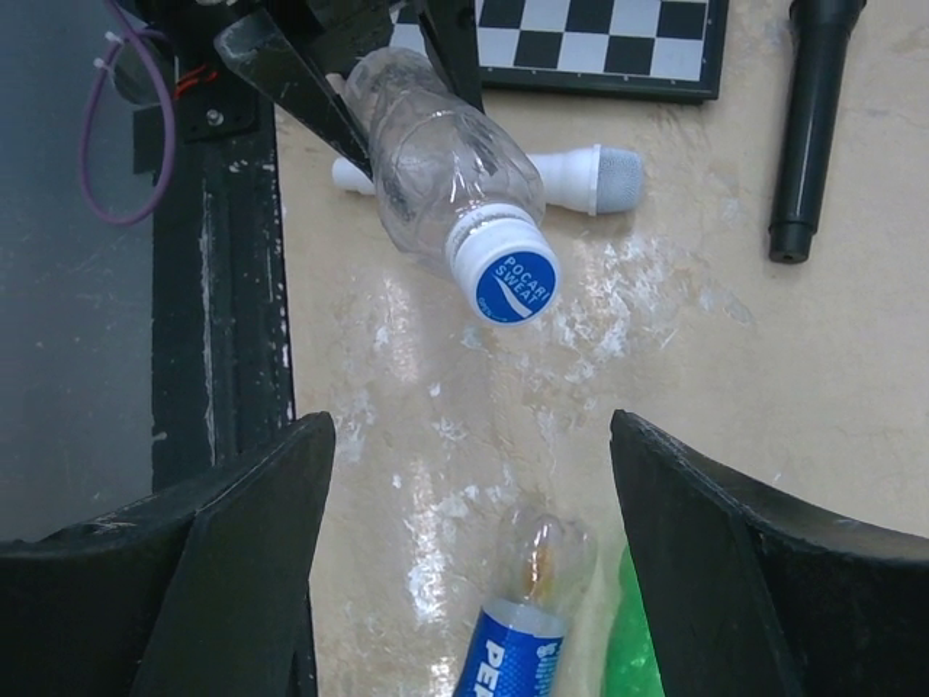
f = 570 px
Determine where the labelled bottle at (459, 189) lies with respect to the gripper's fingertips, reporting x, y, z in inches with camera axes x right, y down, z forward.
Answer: (-0.2, -2.8, 1.3)
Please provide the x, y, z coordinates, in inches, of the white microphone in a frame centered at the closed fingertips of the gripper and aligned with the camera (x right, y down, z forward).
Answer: (3.3, -5.4, 9.4)
